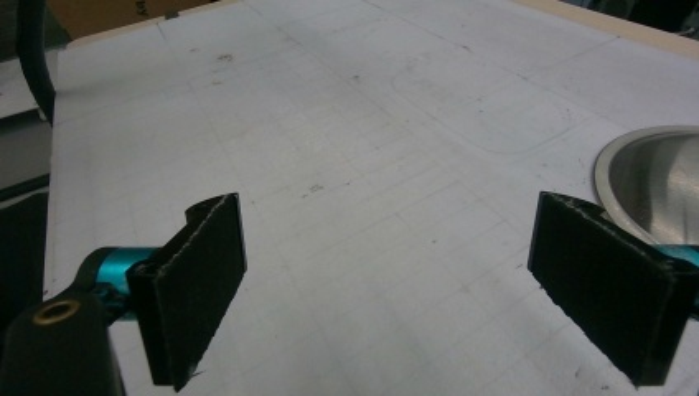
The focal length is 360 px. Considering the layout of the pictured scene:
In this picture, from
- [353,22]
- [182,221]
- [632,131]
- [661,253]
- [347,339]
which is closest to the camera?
[661,253]

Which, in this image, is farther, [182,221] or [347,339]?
[182,221]

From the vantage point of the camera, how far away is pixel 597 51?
0.328 m

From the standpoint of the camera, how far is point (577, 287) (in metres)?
0.086

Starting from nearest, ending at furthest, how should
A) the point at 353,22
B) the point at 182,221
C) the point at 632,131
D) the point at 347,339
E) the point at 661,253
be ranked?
1. the point at 661,253
2. the point at 347,339
3. the point at 182,221
4. the point at 632,131
5. the point at 353,22

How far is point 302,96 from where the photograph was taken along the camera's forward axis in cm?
31.7

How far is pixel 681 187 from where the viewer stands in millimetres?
204

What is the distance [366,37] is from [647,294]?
0.381 m

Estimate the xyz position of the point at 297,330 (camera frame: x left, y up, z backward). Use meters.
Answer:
(0.024, -0.063, -0.170)

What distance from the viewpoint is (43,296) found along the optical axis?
0.197 m

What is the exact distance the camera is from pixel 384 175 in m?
0.238

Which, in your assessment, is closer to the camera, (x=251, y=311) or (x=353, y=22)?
(x=251, y=311)

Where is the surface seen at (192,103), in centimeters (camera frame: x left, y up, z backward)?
(14.3, 8.6, -32.6)

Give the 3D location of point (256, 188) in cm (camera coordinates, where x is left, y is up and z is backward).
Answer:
(6.2, 0.6, -24.0)

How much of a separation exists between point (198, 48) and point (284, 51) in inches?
4.26

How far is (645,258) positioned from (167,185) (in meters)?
0.260

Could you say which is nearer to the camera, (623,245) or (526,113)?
(623,245)

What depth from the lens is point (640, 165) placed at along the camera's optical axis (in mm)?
222

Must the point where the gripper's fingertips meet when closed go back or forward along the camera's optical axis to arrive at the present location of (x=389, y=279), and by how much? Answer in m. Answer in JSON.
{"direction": "forward", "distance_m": 0.072}

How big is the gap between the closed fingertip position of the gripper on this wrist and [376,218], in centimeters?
10.2

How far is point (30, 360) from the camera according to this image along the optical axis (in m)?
0.049

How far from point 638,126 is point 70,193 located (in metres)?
0.406

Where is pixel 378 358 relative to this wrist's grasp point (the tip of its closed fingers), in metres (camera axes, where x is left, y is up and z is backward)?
(-0.004, -0.065, -0.046)

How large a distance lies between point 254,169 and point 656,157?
264 mm

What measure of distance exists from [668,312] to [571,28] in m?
0.397

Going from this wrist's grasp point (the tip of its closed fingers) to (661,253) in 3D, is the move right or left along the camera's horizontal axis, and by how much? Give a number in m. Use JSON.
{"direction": "right", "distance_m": 0.052}

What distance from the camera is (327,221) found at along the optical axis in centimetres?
21.5
